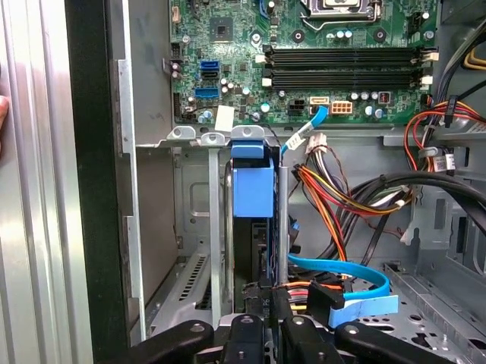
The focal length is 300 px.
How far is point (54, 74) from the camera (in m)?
0.313
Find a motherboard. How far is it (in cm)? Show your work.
Pixel: (270, 60)
Endpoints: (170, 62), (433, 62)
Size in pixels = 433 - 170 = 263 px
Actual size ≈ 24.1 cm
Depth = focal length · actual size / size in pixels = 300 · 24.1 / 263 = 27.5 cm
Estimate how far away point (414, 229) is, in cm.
26.2
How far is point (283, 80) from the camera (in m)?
0.280
